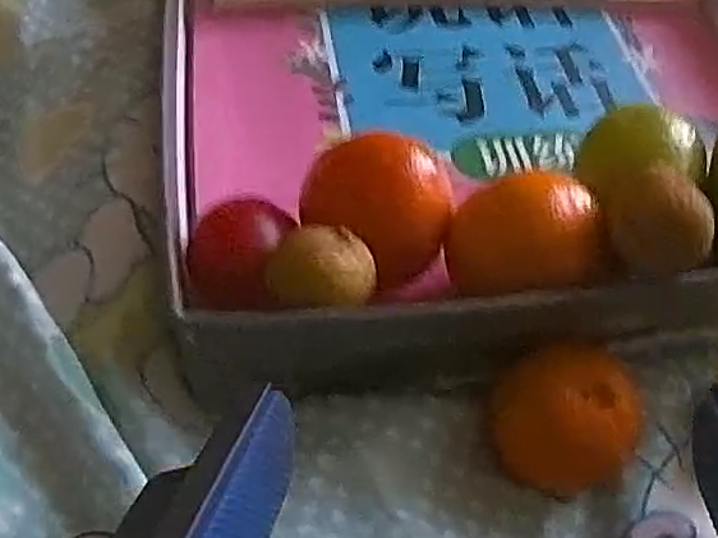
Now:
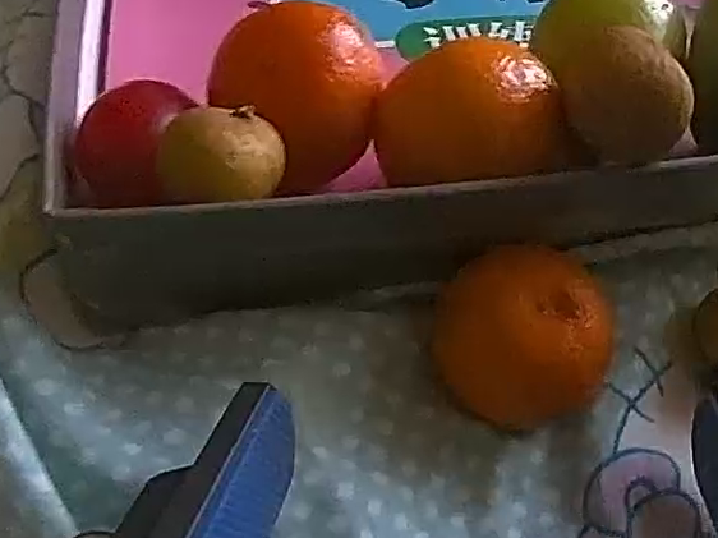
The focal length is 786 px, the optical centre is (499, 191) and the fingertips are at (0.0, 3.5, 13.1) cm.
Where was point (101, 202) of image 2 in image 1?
[216, 306]
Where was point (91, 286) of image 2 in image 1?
[204, 374]
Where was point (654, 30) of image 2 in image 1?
[681, 161]
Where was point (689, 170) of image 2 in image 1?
[707, 280]
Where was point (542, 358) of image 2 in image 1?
[582, 437]
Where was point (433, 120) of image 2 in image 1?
[498, 241]
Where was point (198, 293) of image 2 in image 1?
[297, 381]
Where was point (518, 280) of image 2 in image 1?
[564, 373]
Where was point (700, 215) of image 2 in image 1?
[716, 314]
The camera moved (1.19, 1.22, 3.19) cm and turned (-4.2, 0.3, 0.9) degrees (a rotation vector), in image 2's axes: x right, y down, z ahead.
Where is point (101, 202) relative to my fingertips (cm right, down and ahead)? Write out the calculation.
Match in image 1: (216, 306)
Lens distortion: too large to triangulate
Depth ≈ 14.3 cm
Right of the camera ≈ -8.0 cm
Down from the camera ≈ 0.2 cm
From the fingertips = (right, down, depth) - fingertips = (-8.0, 0.2, 14.3) - (0.0, 3.5, 13.1) = (-8.0, -3.3, 1.2) cm
Is that point where the fingertips would close? no
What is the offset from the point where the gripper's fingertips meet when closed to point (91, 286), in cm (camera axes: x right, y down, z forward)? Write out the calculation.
Match in image 1: (204, 374)
Lens distortion: too large to triangulate
Depth ≈ 13.7 cm
Right of the camera ≈ -7.9 cm
Down from the camera ≈ 1.8 cm
From the fingertips = (right, down, depth) - fingertips = (-7.9, 1.8, 13.7) - (0.0, 3.5, 13.1) = (-7.9, -1.7, 0.6) cm
Is that point where the fingertips would close? no
